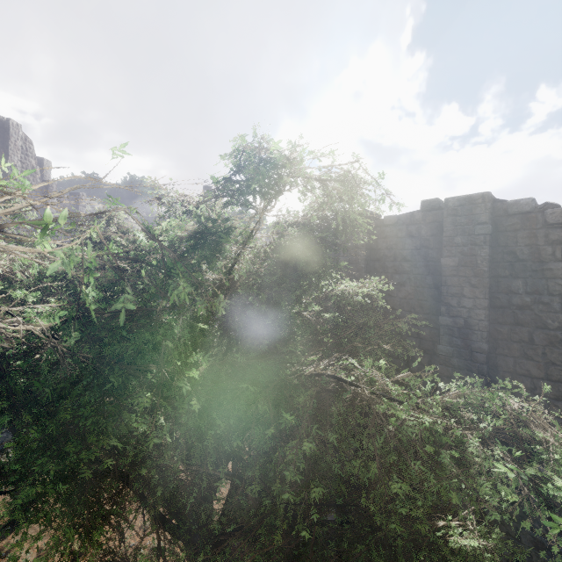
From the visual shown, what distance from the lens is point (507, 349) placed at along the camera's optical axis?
849cm

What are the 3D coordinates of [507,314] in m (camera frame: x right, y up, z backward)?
(6.89, -1.03, -8.53)

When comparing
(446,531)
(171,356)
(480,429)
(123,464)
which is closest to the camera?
(171,356)

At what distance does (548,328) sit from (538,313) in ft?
1.47

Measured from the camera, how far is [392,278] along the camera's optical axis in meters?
11.3

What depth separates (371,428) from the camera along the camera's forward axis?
8.73 feet

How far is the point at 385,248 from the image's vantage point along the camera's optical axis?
455 inches

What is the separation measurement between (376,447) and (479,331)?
8.13 meters

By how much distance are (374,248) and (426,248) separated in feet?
6.88

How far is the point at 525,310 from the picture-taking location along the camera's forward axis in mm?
8234

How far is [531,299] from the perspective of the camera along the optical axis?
321 inches

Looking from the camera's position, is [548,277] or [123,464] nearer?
[123,464]

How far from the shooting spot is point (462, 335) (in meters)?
9.05

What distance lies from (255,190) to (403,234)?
30.8ft

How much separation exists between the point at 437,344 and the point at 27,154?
4095 centimetres

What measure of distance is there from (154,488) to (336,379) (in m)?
4.16

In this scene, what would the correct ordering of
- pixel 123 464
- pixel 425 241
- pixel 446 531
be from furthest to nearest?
pixel 425 241
pixel 123 464
pixel 446 531

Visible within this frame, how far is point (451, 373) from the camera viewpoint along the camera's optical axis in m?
9.22

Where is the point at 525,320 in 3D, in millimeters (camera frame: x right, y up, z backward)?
(7160, -1170, -8227)

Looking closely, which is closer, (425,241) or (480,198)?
(480,198)

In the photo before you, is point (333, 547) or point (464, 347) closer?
point (333, 547)

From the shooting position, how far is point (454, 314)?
9234mm

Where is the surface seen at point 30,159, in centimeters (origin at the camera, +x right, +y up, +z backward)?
(-2679, 1300, -3003)
